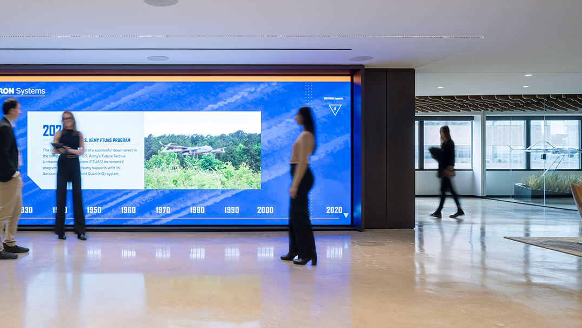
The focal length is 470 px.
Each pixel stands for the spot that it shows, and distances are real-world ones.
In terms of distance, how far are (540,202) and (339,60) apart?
23.6 feet

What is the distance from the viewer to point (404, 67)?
7.52 m

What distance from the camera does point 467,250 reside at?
561 centimetres

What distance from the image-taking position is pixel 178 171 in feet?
23.6

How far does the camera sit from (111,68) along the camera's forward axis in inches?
278

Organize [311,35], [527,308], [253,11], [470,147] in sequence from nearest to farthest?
[527,308] < [253,11] < [311,35] < [470,147]

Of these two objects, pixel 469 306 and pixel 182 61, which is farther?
pixel 182 61

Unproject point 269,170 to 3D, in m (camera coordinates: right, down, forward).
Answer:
(-0.34, 0.10, 7.29)

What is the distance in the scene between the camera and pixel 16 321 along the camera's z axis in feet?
9.51

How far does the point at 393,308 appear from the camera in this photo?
3283mm

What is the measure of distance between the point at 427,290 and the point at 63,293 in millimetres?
2845

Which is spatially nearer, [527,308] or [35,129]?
[527,308]

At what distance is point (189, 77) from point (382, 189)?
354 centimetres

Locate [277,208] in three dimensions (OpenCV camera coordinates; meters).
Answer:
(-0.21, 0.69, 7.27)

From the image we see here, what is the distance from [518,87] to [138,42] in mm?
7959

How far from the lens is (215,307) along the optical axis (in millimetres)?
3230

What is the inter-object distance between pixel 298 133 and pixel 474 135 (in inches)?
348

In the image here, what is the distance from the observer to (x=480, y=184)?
14.2 meters

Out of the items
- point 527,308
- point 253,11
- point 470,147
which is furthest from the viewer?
point 470,147

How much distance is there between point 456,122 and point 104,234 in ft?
36.9

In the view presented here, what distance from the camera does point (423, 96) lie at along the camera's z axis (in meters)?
12.2

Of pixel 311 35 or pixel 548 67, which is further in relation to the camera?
pixel 548 67

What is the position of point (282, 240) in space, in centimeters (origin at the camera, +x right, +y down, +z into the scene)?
(-12, 102, 628)
